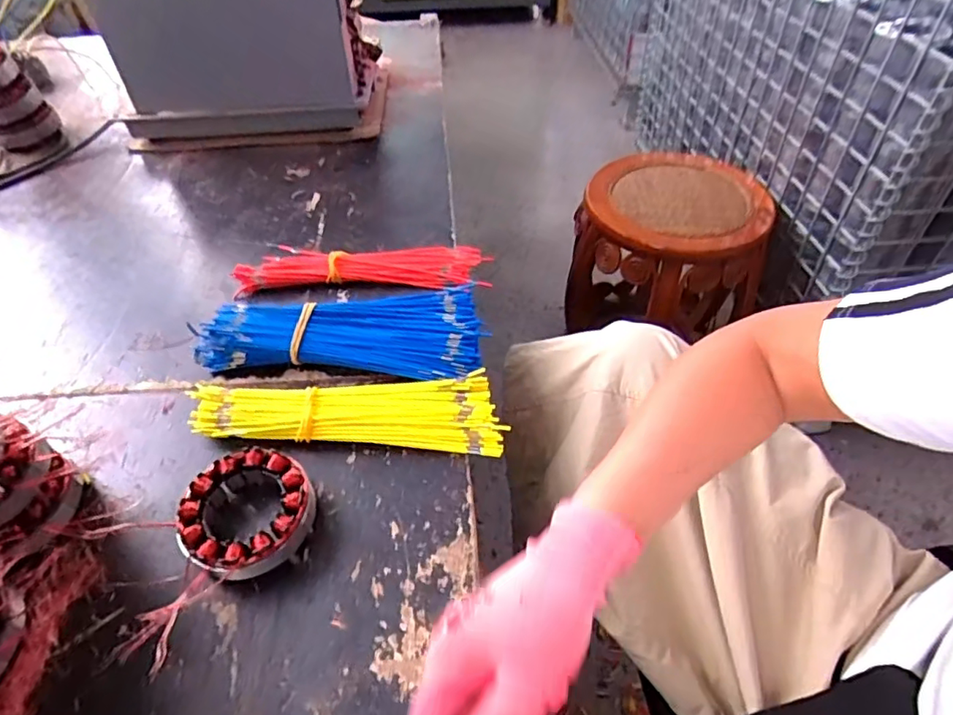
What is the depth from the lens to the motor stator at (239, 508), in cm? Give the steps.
Edge pixels: (176, 514), (316, 514)
Actual size across the line of sight ≈ 9.8 cm
Size in pixels = 316 − 176 = 140 px
Focal length ≈ 570 px
Depth = focal length × actual size / size in pixels = 570 × 9.8 / 140 = 39.9 cm
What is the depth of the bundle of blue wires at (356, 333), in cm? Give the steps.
Edge pixels: (193, 355), (488, 333)
Actual size across the line of sight ≈ 26.5 cm
Size in pixels = √((488 − 193)² + (355 − 333)²) = 296 px
Depth = focal length × actual size / size in pixels = 570 × 26.5 / 296 = 51.0 cm
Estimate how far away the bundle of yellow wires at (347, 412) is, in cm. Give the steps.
Edge pixels: (189, 396), (499, 418)
Actual size across the line of sight ≈ 25.1 cm
Size in pixels = √((499 − 189)² + (418 − 396)²) = 311 px
Depth = focal length × actual size / size in pixels = 570 × 25.1 / 311 = 46.0 cm
